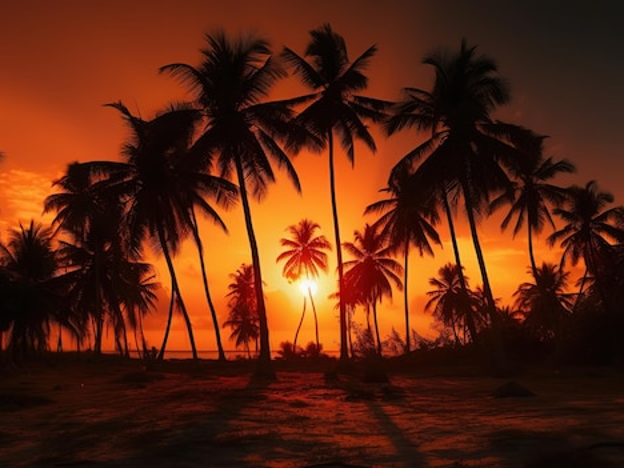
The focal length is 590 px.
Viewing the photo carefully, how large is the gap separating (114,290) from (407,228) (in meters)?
20.0

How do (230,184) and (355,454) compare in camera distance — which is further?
(230,184)

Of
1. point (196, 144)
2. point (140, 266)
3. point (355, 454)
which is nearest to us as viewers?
point (355, 454)

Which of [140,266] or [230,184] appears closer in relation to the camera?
[230,184]

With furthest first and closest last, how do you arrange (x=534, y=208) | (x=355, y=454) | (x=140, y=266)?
(x=140, y=266), (x=534, y=208), (x=355, y=454)

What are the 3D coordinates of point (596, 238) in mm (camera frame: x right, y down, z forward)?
(17222, 238, 35455)

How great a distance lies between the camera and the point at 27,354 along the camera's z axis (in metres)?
42.1

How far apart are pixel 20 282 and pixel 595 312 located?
3301 centimetres

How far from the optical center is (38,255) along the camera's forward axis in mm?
39849

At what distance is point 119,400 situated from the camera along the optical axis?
15.0m

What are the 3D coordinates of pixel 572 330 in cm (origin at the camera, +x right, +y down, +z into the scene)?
(1529, 562, 3439)

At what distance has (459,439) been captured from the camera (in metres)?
8.30

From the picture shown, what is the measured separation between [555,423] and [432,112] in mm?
18314

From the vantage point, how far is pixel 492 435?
841 centimetres

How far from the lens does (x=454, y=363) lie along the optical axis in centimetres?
3336

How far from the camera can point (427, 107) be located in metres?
25.8

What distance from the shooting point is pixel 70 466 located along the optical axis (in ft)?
23.8

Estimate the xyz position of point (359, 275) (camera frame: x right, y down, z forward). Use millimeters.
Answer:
(3837, 3339, 47702)

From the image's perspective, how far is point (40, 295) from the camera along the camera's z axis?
1353 inches

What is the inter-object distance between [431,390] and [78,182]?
2574 cm

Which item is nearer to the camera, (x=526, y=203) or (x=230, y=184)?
(x=230, y=184)

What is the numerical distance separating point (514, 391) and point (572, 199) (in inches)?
932

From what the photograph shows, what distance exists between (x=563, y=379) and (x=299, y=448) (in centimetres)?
1670
